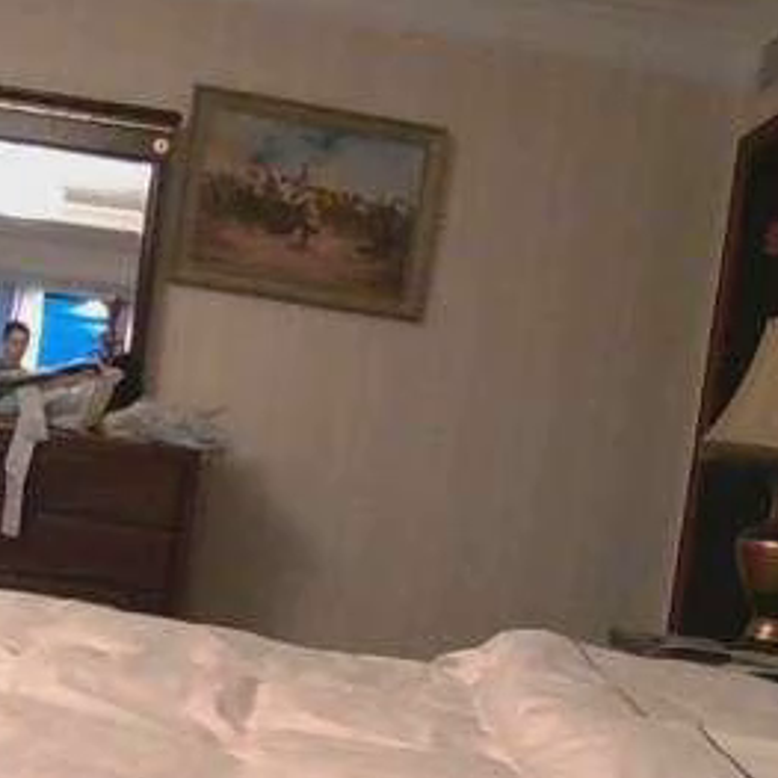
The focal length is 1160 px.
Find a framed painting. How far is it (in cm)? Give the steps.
Pixel: (312, 202)
Edges: (181, 182), (434, 226)
Apparent span = √((434 − 181)² + (226 − 182)²) = 257 px
Physical span ≈ 82.1 cm
Depth = focal length × physical span ÷ apparent span = 1160 × 82.1 ÷ 257 = 370.6 cm
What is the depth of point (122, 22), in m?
3.629
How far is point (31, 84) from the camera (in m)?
3.617
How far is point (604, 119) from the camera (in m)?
3.791
